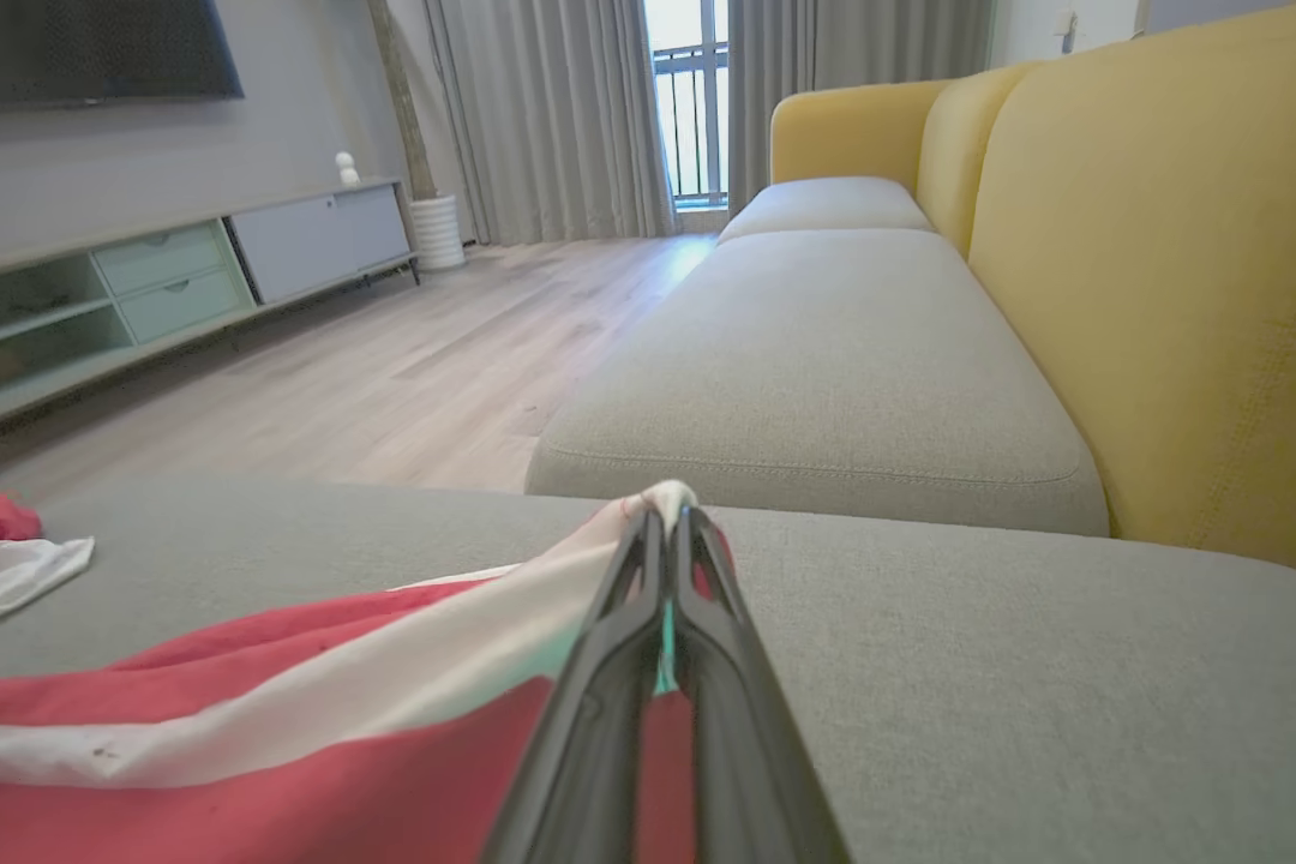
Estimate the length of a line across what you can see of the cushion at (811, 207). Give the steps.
Physical span ≈ 50.4 cm
Opposite edges: (741, 212), (914, 201)
Span in pixels = √((914 − 741)² + (212 − 201)²) = 173 px
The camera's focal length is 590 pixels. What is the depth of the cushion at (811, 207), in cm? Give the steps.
Depth = focal length × physical span ÷ span in pixels = 590 × 50.4 ÷ 173 = 171.9 cm
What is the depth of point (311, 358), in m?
2.118
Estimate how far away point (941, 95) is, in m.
1.988
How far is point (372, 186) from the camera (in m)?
2.657
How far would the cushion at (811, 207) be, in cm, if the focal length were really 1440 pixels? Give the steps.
Depth = focal length × physical span ÷ span in pixels = 1440 × 50.4 ÷ 173 = 419.5 cm
